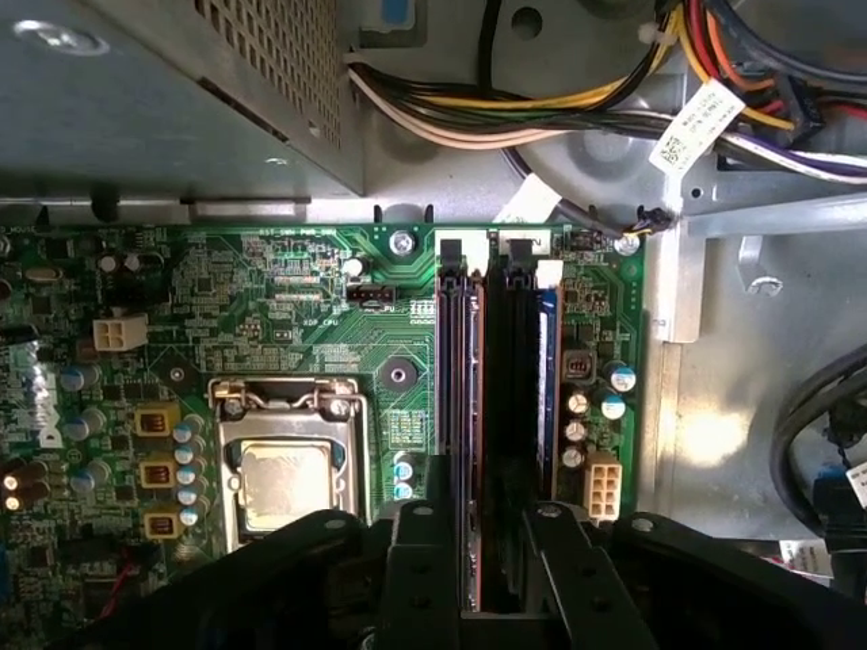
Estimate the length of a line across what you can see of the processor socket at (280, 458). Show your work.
True span ≈ 4.9 cm
Edge pixels: (222, 465), (367, 450)
Apparent span = √((367 − 222)² + (465 − 450)²) = 146 px
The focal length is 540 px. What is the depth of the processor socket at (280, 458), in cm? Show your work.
Depth = focal length × true span / apparent span = 540 × 4.9 / 146 = 18.1 cm
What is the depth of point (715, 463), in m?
0.20
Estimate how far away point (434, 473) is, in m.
0.15
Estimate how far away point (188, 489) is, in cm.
18.0
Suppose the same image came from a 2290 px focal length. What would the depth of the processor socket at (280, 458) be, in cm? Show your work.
Depth = focal length × true span / apparent span = 2290 × 4.9 / 146 = 76.9 cm
